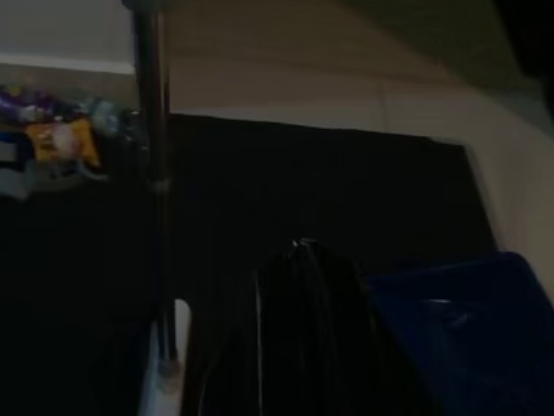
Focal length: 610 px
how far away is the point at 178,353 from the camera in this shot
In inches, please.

That's 17.7 inches.

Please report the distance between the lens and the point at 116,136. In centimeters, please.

Estimated at 63.9 centimeters.

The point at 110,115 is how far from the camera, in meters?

Its depth is about 0.631 meters.

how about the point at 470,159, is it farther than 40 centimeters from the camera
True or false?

True.

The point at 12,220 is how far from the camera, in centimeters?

Looks like 56.4 centimeters.

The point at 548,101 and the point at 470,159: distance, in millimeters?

It's about 179 millimeters.

